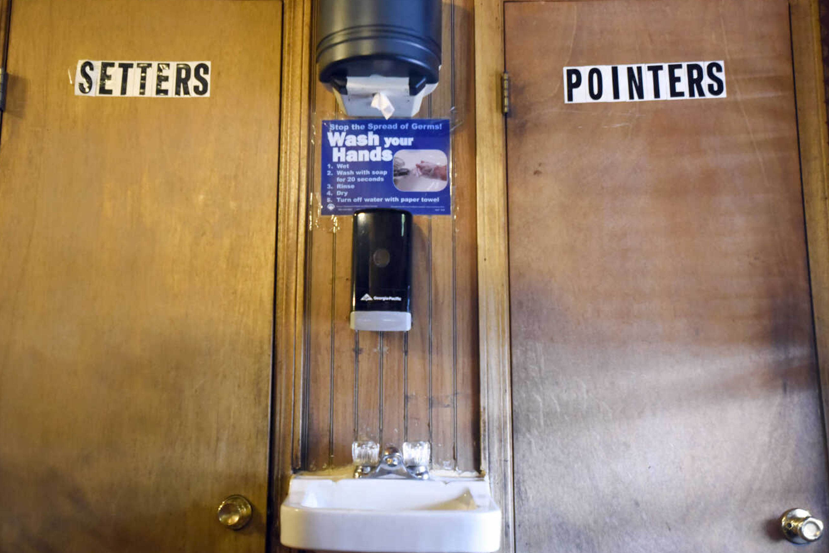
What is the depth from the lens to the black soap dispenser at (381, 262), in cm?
189.6
